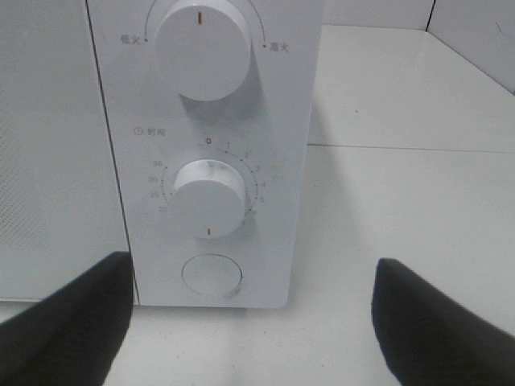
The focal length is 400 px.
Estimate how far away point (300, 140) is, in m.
0.19
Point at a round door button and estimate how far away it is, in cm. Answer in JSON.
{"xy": [211, 274], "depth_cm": 24.0}
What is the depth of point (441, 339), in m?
0.09
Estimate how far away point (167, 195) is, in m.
0.21
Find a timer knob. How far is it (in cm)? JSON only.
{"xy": [208, 197], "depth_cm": 18.8}
